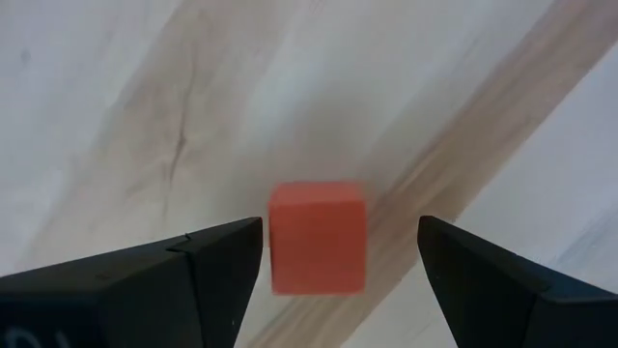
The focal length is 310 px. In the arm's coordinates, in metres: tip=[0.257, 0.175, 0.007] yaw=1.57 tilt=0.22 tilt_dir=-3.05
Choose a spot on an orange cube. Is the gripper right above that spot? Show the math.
Orange cube: at (317, 237)
Spot straight below the gripper: (341, 231)
Error right in the image ≈ -0.008 m
Error up in the image ≈ 0.003 m
Image right, in the arm's axes = (cos(yaw), sin(yaw)) = (cos(1.57), sin(1.57)) = (0.001, 1.000)
Image up, in the arm's axes = (-sin(yaw), cos(yaw)) = (-1.000, 0.001)
Move = error right × image right + error up × image up = -0.008 × (0.001, 1.000) + 0.003 × (-1.000, 0.001) = (-0.003, -0.008) m
Target = tip + move = (0.257, 0.175) + (-0.003, -0.008) = (0.254, 0.167) m
Distance to move = √((-0.003)² + (-0.008)²) = 0.009 m
Lined up (within 0.02 m)? 0.009 < 0.02, so yes
